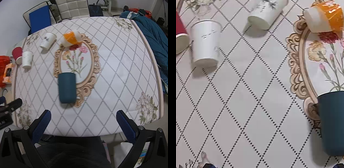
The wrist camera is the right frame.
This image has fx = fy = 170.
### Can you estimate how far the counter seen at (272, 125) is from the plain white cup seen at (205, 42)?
20.6 cm

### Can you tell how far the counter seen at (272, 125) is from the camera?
30.2 cm

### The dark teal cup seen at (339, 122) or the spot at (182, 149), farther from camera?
The spot at (182, 149)

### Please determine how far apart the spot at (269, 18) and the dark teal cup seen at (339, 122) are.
24.6 cm

